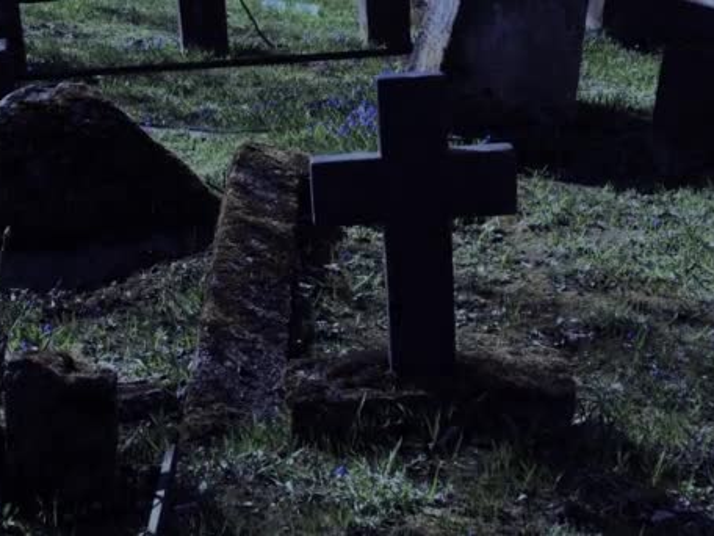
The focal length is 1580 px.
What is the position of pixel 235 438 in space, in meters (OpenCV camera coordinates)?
(-0.34, 0.48, 4.46)

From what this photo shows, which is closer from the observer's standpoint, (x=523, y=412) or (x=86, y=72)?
(x=523, y=412)

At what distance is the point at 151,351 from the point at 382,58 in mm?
6888

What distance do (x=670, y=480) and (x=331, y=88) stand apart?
261 inches

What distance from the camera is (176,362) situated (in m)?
5.20

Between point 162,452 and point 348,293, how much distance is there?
1.73m

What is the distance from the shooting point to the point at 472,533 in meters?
3.96

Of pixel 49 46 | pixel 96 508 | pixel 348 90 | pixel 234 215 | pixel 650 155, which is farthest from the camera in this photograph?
pixel 49 46

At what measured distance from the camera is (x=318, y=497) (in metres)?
4.11

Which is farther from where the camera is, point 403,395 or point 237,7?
point 237,7

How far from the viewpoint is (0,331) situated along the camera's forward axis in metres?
4.55

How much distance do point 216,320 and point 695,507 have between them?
1724 millimetres

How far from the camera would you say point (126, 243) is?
258 inches

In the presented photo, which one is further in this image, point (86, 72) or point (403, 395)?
point (86, 72)

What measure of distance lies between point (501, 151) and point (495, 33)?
447cm

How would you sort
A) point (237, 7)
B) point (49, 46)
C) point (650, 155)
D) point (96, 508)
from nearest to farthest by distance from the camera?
point (96, 508) → point (650, 155) → point (49, 46) → point (237, 7)

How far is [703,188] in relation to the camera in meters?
7.62

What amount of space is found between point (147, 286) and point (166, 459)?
195 centimetres

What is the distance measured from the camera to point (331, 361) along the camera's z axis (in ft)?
15.5

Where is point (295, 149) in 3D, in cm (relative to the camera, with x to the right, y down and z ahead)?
(-31, -59, 794)

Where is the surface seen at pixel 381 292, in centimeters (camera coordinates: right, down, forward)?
(9, 9, 603)

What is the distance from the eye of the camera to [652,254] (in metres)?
6.62

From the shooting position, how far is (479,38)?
29.2 feet
